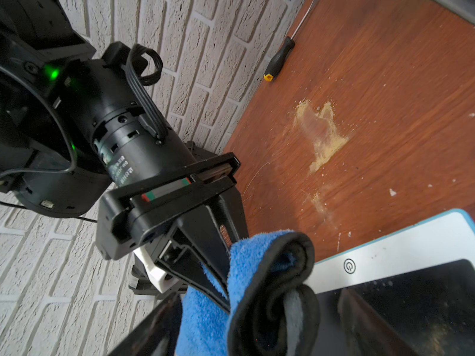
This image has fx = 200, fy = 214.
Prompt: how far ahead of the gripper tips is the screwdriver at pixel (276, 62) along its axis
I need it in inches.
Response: 15.5 in.

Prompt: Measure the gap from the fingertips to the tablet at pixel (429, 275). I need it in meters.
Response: Estimated at 0.126 m.

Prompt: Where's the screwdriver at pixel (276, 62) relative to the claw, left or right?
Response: right

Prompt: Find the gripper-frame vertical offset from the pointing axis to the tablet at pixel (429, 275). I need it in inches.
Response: Go 1.2 in down.

